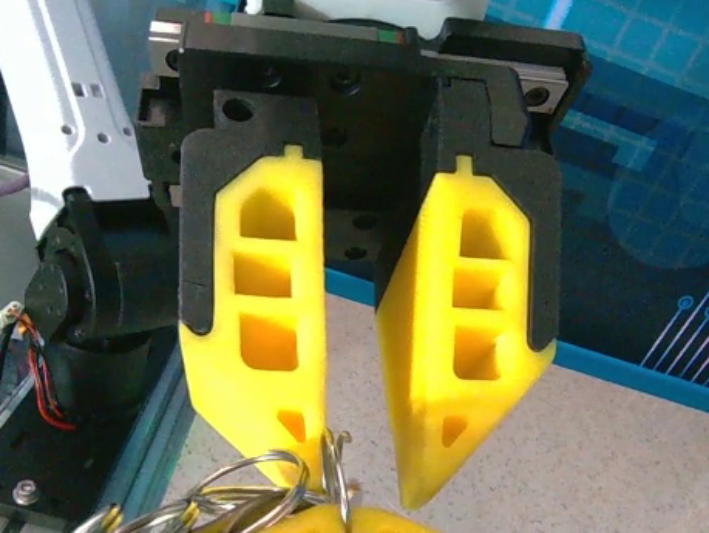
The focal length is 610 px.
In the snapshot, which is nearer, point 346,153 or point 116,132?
point 346,153

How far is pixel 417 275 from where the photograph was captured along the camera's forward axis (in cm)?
11.8

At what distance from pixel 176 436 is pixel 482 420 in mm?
335

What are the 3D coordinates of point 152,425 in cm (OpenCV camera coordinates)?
(-13.7, 10.7, 39.8)

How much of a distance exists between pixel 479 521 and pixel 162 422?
0.236 m

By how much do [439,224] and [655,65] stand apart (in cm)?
58.6

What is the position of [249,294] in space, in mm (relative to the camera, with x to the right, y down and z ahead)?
(-19, 5, 112)

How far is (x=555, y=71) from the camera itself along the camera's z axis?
0.466 ft

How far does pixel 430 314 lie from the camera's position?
0.368 feet

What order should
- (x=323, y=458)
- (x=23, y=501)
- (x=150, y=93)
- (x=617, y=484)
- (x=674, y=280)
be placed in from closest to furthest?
(x=323, y=458)
(x=150, y=93)
(x=23, y=501)
(x=617, y=484)
(x=674, y=280)

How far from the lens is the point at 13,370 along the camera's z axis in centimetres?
40.1

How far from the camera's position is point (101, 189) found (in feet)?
1.074

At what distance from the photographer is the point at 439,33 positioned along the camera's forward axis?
14.0 cm

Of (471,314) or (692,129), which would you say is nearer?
(471,314)

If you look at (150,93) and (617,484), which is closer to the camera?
(150,93)

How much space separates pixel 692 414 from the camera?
2.210ft

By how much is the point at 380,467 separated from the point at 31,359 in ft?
0.812

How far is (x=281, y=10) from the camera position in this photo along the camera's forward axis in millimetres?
131

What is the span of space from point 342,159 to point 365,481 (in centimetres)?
33.0

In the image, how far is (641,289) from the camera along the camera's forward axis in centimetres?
70.4

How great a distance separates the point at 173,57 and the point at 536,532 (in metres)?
0.423

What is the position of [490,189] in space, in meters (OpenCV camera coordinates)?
(0.026, -0.015, 0.119)

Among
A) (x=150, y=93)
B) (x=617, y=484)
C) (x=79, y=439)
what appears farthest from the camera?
(x=617, y=484)
